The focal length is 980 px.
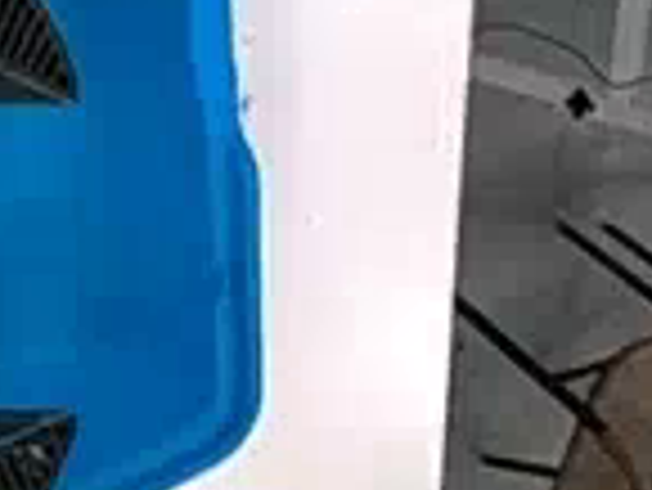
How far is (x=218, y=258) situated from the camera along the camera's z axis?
34.2 centimetres

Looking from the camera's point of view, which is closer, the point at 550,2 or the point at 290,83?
the point at 290,83

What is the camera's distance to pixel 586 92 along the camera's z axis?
1.298m

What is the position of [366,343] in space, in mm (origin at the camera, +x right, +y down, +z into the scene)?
(23, 53, 524)

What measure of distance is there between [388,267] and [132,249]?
17.8 centimetres

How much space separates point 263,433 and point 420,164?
0.522 ft

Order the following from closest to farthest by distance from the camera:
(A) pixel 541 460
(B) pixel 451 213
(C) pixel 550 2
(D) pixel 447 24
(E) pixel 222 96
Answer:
1. (E) pixel 222 96
2. (D) pixel 447 24
3. (B) pixel 451 213
4. (C) pixel 550 2
5. (A) pixel 541 460

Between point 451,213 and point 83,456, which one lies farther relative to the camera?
point 451,213

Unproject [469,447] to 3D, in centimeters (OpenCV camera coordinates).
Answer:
(31.2, 43.6, 207.2)

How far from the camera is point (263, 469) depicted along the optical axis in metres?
0.506

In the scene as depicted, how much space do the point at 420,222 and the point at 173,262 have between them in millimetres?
193

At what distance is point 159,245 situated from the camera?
1.176ft

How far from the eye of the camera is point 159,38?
0.318m

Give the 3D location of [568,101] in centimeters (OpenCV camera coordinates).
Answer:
(33.6, -19.8, 132.3)

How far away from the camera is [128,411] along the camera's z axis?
1.213 ft

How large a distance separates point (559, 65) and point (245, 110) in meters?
1.492

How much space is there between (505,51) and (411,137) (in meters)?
1.279

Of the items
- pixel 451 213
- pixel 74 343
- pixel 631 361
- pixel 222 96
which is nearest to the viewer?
pixel 222 96

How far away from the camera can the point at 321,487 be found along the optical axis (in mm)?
543

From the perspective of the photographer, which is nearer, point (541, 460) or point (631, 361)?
point (631, 361)

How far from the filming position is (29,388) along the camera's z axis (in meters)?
0.378

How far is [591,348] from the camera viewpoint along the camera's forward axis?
2249mm

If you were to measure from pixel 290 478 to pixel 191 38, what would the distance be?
0.943 ft
